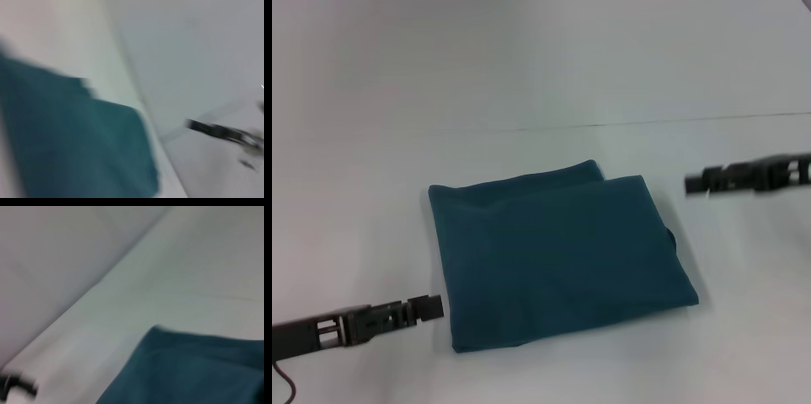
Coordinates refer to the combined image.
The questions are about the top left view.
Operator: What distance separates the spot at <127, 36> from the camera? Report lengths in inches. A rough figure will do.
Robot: Looks like 40 inches.
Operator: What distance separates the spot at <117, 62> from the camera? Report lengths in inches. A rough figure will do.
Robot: Looks like 39 inches.
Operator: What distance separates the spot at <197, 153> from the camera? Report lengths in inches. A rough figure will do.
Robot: Looks like 32 inches.
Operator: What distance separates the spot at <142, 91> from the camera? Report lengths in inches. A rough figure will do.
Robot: Looks like 37 inches.
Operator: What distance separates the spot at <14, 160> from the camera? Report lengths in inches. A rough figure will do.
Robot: Looks like 10 inches.
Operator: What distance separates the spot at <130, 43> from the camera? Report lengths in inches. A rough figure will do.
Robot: Looks like 39 inches.
